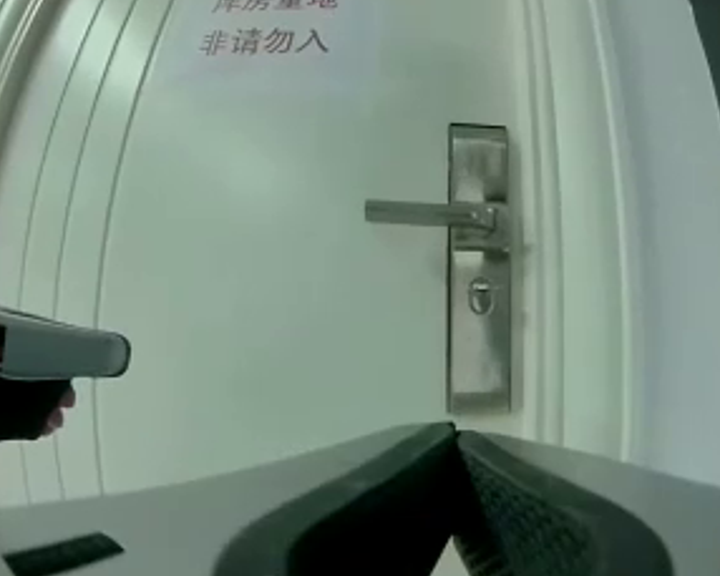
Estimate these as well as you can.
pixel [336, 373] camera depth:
0.42 metres
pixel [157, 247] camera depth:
0.46 metres
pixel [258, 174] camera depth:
0.45 metres
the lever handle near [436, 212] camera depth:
0.35 metres
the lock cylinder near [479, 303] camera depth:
0.40 metres
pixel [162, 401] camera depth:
0.44 metres
